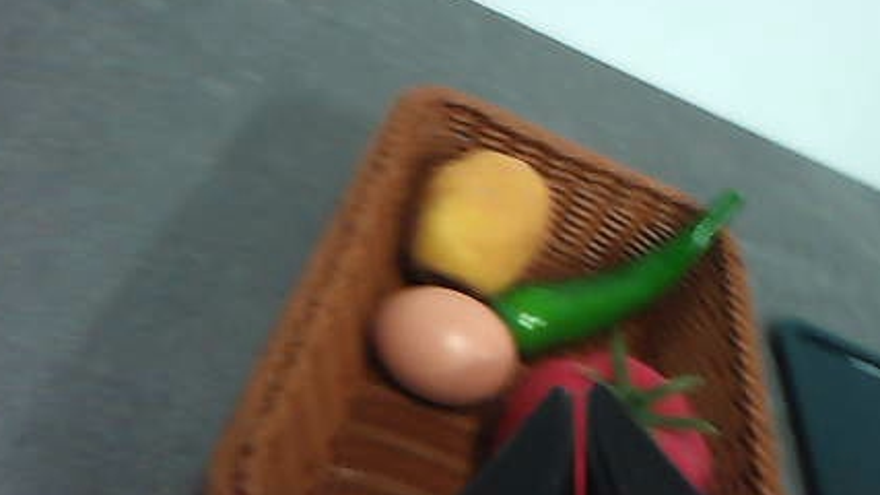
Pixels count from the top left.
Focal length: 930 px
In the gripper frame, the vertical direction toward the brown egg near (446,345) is down.
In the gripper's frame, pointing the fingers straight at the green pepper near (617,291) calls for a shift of 0.017 m to the right and 0.132 m down.
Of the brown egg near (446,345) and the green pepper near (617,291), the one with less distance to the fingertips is the brown egg.
